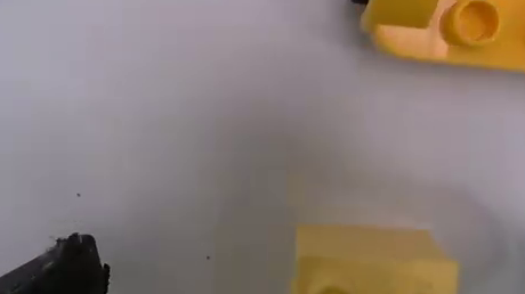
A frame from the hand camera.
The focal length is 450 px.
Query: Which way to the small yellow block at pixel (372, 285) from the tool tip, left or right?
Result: right
